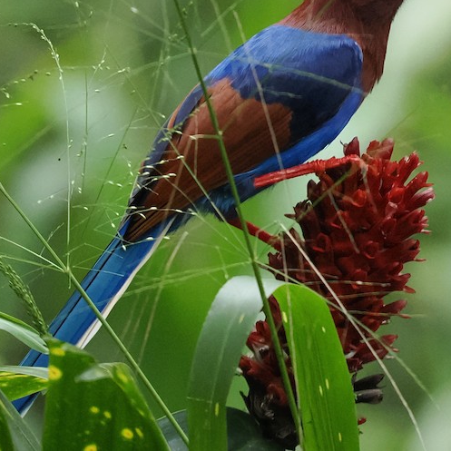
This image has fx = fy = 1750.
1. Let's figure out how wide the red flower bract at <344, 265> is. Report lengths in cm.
About 8.4 centimeters.
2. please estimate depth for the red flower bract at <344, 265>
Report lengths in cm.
About 94.0 centimeters.
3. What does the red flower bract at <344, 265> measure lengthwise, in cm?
About 17.1 centimeters.
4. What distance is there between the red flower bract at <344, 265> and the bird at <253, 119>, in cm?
About 14.2 centimeters.
